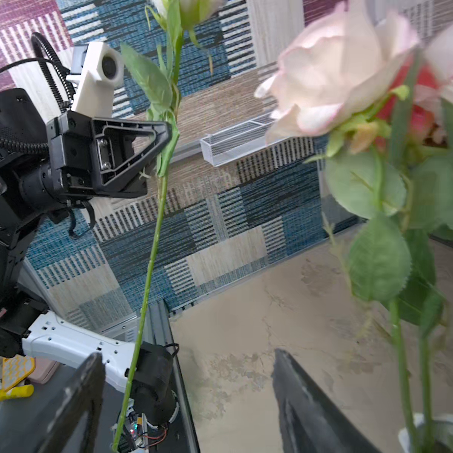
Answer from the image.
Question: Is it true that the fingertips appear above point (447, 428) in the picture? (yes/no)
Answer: Yes.

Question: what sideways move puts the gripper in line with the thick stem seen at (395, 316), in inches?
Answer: 5.3 in right.

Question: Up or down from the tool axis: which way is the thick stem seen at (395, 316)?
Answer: Down.

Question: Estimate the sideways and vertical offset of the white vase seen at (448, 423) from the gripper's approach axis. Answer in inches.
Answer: 7.7 in right, then 4.9 in down.

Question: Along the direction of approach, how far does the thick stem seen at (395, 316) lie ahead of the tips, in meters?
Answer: 0.059 m.

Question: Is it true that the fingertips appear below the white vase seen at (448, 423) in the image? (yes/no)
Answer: No.

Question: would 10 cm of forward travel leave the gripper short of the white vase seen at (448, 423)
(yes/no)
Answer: No.

